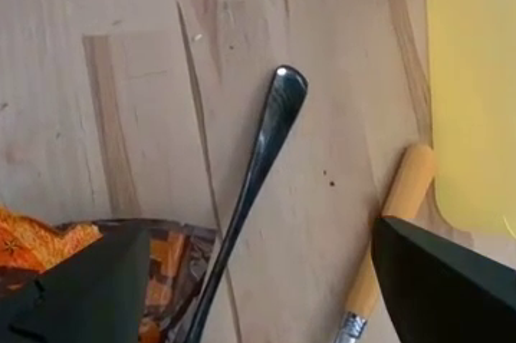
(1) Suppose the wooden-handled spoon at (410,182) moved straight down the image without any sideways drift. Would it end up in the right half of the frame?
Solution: yes
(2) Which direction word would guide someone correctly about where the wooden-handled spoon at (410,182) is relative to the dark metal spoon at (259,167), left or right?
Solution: right
